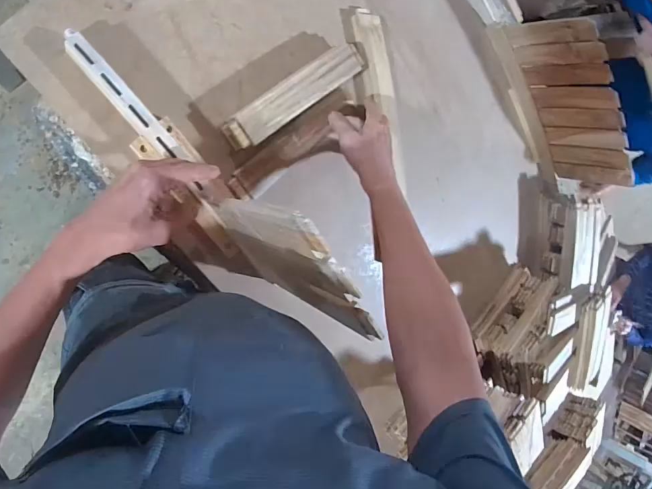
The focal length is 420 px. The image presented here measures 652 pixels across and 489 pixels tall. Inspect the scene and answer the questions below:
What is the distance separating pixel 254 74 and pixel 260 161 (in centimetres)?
12.5

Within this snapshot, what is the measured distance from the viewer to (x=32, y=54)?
37.5 centimetres

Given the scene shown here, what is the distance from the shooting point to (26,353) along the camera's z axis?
0.966 ft

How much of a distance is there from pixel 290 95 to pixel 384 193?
180 mm

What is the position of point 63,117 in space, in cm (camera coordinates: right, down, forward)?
(-31.4, -16.5, 42.0)

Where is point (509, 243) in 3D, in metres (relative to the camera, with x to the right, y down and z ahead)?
(0.445, -0.005, 0.925)

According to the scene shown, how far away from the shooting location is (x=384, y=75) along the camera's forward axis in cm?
63.1

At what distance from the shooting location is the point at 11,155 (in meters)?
0.976

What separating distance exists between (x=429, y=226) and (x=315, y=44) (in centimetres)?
38.1

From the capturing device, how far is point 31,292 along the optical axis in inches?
11.66

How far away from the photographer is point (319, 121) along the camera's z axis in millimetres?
588

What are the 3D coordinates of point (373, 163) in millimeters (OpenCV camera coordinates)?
(63, -101, 514)

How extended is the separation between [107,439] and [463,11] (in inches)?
36.88

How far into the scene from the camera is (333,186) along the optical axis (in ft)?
2.025

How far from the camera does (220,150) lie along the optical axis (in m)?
0.524

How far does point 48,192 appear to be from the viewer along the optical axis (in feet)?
3.363

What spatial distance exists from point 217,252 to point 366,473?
378mm

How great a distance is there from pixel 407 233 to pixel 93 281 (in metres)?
0.419
